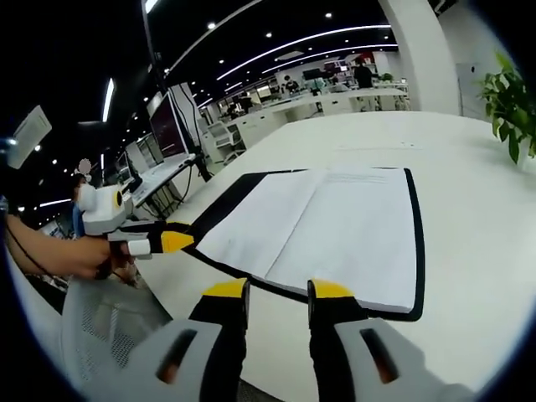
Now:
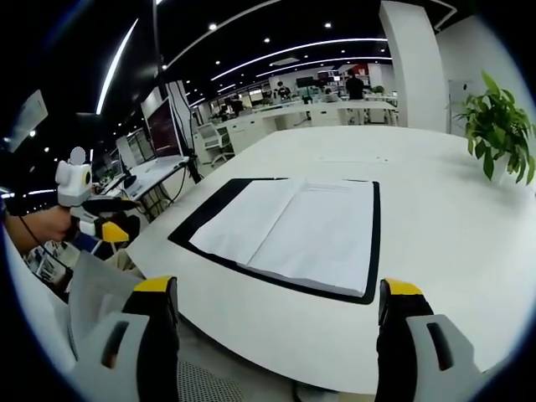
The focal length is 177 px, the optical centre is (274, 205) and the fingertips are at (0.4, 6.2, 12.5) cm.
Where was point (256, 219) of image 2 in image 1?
[274, 219]
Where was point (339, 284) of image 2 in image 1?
[384, 300]
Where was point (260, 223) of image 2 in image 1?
[279, 223]
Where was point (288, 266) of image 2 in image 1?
[319, 278]
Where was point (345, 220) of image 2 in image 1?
[382, 215]
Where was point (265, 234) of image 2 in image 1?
[286, 237]
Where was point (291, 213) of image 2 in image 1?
[316, 210]
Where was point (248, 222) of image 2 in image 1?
[264, 223]
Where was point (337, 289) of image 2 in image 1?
[381, 306]
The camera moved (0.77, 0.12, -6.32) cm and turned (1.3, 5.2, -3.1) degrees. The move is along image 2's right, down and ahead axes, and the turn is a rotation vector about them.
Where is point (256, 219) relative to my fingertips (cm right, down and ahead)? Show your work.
In image 1: (274, 219)
Lens distortion: small
With the camera's turn undone = (274, 219) rotated by (-1.3, -5.2, 3.1) degrees = (257, 223)
Disparity in y = 223 - 219 = 4 px, too small to triangulate
Depth by eye ~ 37.7 cm
Right of the camera = (x - centre x) * depth / focal length = (256 - 274) * 37.7 / 177 = -3.8 cm
Down from the camera = (y - centre y) * depth / focal length = (219 - 205) * 37.7 / 177 = 3.0 cm
Offset = (right, down, depth) - fingertips = (-3.8, 3.0, 37.7) - (0.4, 6.2, 12.5) = (-4.2, -3.2, 25.2) cm
Between the fingers? no
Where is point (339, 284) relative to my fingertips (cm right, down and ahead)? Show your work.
In image 1: (384, 300)
Lens distortion: too large to triangulate
Depth by eye ~ 20.6 cm
Right of the camera ~ 8.6 cm
Down from the camera ~ 10.4 cm
Offset = (right, down, depth) - fingertips = (8.6, 10.4, 20.6) - (0.4, 6.2, 12.5) = (8.2, 4.2, 8.1) cm
Between the fingers? no
